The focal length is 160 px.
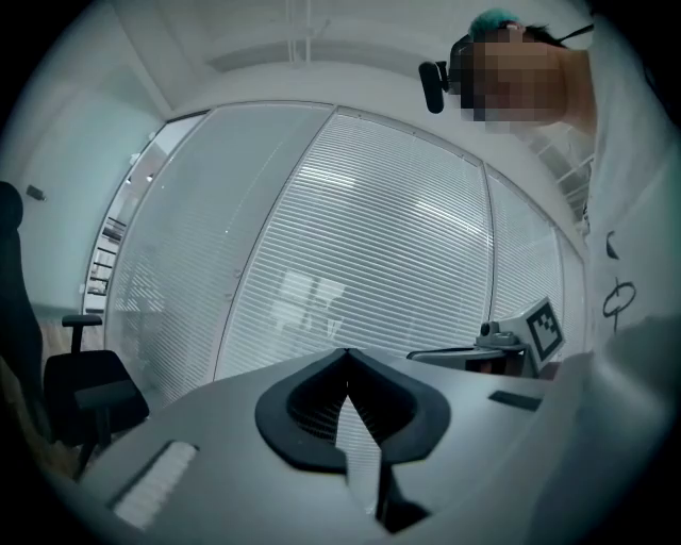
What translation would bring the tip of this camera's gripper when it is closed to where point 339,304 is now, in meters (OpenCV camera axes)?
(-0.012, 0.069, 0.480)

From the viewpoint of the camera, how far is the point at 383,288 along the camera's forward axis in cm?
60.9

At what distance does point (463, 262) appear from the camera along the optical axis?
2.139 ft

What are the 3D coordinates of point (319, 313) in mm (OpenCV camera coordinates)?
(-79, 154, 581)

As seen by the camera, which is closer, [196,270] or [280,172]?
[196,270]

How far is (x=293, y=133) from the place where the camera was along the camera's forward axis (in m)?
0.754

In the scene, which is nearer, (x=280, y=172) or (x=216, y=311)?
(x=216, y=311)

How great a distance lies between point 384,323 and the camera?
0.583m

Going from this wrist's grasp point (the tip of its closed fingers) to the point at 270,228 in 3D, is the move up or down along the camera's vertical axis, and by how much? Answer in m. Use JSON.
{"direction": "up", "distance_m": 0.240}

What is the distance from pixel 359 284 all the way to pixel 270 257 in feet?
1.208

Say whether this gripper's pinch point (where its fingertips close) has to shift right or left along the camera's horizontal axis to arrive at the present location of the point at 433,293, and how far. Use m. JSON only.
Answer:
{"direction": "right", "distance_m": 0.380}

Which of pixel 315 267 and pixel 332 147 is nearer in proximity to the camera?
pixel 315 267

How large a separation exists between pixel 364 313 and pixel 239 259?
0.549m

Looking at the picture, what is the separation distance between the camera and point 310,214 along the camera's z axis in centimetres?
65.6

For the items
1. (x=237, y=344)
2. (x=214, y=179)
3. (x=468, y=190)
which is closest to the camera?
(x=237, y=344)

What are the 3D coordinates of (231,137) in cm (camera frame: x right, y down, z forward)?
(-71.4, -87.7, 73.8)

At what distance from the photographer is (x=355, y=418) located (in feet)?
1.576

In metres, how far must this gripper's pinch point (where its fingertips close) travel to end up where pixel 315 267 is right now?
0.520

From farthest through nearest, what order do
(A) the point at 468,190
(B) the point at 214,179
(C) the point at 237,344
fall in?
1. (A) the point at 468,190
2. (B) the point at 214,179
3. (C) the point at 237,344

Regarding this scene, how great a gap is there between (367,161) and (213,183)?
83.7 centimetres

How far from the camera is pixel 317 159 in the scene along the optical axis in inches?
28.31

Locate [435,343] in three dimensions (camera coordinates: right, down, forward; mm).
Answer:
(390, 294, 574)

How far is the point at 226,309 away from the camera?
0.557m

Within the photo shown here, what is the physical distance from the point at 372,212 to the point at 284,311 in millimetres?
550

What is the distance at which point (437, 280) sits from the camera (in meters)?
0.627

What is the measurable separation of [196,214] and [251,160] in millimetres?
411

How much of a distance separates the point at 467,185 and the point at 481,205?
149mm
